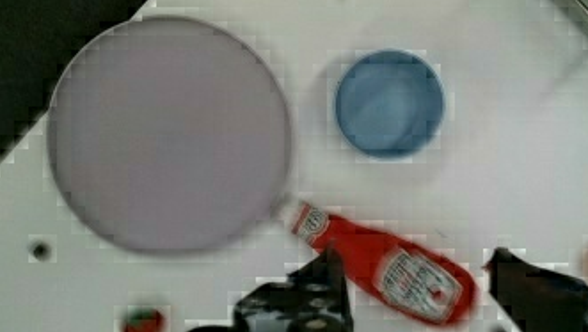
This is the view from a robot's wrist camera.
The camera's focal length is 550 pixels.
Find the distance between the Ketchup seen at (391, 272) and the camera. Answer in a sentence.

The depth is 21 inches.

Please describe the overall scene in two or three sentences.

A pale tabletop is viewed from above, holding a large round greyish-purple plate, a small blue bowl and a red ketchup bottle lying on its side. Two dark gripper fingers extend into view from the bottom of the image, and a small red and green object is partly visible at the lower edge.

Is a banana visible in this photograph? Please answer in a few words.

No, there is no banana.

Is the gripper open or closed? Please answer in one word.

Open

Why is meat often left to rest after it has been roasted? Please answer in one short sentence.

Resting helps the meat retain its juices when it is cut.

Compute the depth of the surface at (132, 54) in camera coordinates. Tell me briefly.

Roughly 23 inches from the viewpoint.

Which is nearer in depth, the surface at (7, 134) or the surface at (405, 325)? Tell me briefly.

Going with the surface at (405, 325).

